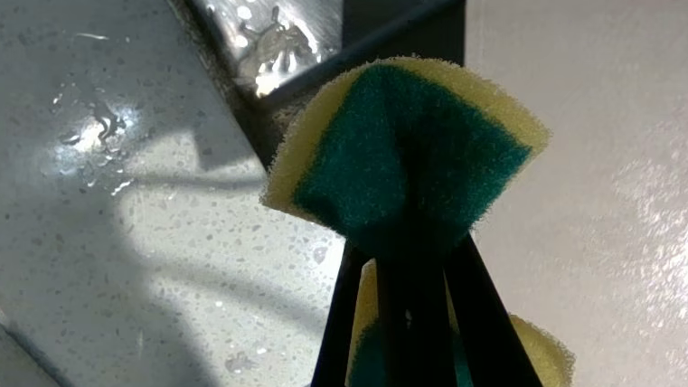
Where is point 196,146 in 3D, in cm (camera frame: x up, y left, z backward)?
(2.4, 7.5, -30.5)

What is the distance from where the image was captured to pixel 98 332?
31.9cm

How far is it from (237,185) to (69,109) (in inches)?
3.46

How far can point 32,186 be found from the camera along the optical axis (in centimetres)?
28.9

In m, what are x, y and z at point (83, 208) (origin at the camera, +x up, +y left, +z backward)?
(-0.008, 0.131, -0.298)

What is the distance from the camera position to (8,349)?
0.974 ft

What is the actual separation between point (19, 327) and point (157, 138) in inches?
4.92

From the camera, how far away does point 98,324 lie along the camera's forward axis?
317 mm

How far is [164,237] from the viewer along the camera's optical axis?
313 mm

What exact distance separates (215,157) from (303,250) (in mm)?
73

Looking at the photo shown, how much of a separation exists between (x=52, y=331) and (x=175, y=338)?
0.06 metres

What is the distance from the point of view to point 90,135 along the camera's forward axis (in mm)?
290

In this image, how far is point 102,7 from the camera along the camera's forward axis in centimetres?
27.9

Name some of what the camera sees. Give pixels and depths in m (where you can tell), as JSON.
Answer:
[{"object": "wet speckled counter", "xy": [43, 130], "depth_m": 0.284}, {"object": "folded green-and-yellow sponge", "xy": [405, 153]}, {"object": "pale cutting board", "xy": [677, 174]}]

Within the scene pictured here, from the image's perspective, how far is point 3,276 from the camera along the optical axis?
0.30 metres
